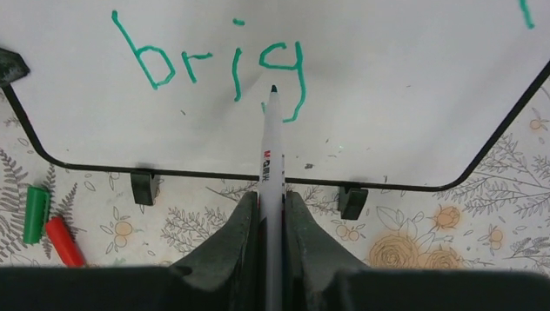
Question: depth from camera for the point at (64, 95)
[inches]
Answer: Around 8.3in.

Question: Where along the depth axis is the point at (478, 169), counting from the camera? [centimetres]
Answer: Maybe 30.5cm.

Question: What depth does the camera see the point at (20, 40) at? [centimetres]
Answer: Its depth is about 18.5cm.

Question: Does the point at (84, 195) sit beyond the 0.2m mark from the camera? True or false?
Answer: True.

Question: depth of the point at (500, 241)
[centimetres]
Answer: Somewhere near 30.8cm.

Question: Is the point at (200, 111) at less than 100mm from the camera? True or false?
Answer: False.

